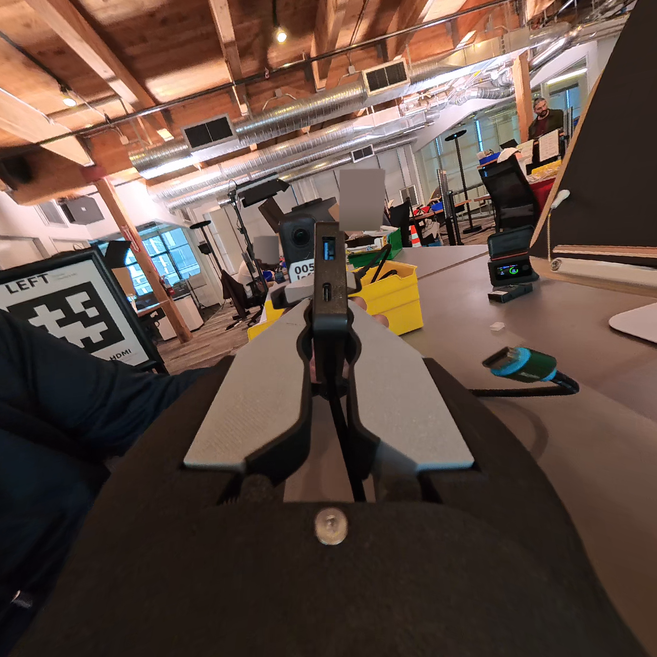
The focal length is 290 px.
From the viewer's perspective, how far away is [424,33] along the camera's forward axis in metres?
4.556

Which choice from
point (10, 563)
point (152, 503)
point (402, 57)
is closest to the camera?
point (152, 503)

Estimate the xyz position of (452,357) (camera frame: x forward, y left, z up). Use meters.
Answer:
(0.369, -0.159, -0.037)

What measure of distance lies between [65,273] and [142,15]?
383.2cm

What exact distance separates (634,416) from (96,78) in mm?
5177

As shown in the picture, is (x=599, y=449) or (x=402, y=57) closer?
(x=599, y=449)

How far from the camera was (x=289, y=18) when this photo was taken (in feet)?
11.355

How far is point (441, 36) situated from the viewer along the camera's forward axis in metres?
4.695

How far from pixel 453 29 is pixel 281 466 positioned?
22.802 feet

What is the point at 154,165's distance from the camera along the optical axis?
161.41 inches

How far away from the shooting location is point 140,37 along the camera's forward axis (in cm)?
303.3

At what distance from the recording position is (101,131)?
4296 millimetres

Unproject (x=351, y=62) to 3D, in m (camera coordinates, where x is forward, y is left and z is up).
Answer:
(4.641, -0.382, 4.286)

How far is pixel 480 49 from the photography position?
4457 mm

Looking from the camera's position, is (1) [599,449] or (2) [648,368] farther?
(2) [648,368]

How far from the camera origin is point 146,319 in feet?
8.443

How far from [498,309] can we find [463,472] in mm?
462

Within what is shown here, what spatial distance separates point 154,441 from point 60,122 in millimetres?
5809

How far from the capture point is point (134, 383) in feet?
1.358

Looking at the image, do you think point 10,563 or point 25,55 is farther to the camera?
point 25,55

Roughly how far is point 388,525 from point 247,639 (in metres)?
0.025

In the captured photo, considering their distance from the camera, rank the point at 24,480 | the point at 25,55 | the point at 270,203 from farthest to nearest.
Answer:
the point at 25,55 > the point at 270,203 > the point at 24,480

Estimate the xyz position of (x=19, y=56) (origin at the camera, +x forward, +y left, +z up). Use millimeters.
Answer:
(2775, 2947, 2596)
